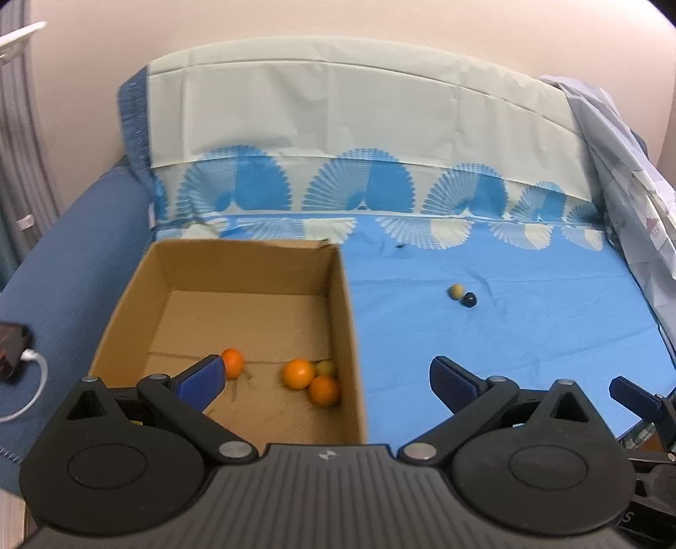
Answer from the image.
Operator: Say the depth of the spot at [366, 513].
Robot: Approx. 0.043 m.
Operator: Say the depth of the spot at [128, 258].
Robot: Approx. 0.483 m.
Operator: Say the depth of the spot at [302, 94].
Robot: Approx. 0.581 m.
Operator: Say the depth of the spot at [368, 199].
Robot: Approx. 0.728 m.
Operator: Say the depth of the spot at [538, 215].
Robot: Approx. 0.824 m.
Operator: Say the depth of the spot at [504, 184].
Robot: Approx. 0.744 m.
